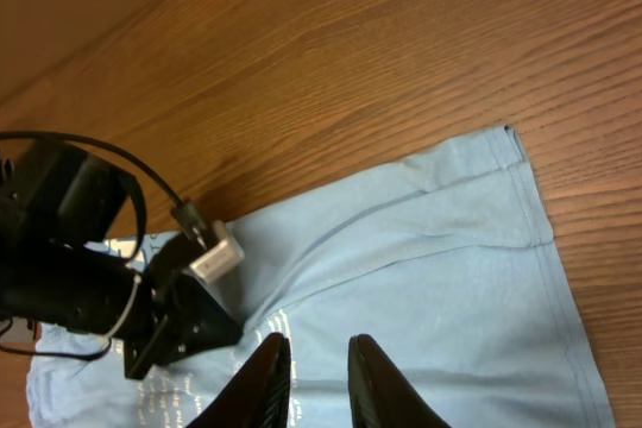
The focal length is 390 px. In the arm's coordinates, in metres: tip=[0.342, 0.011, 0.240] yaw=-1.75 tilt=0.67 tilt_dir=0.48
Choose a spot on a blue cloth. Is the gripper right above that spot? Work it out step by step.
Blue cloth: pixel (404, 256)
Where the gripper would land: (450, 278)
Offset right in the picture ≈ -0.037 m
Offset up in the picture ≈ 0.018 m
Picture right, in the arm's axes = (cos(yaw), sin(yaw)) = (cos(-1.75), sin(-1.75)) = (-0.178, -0.984)
Picture up, in the arm's axes = (-sin(yaw), cos(yaw)) = (0.984, -0.178)
Move = offset right × picture right + offset up × picture up = -0.037 × (-0.178, -0.984) + 0.018 × (0.984, -0.178) = (0.024, 0.033) m
New position = tip + move = (0.342, 0.011) + (0.024, 0.033) = (0.366, 0.044) m
Distance to move = √(0.024² + 0.033²) = 0.041 m
Lined up (within 0.02 m)? 0.041 ≥ 0.02, so no
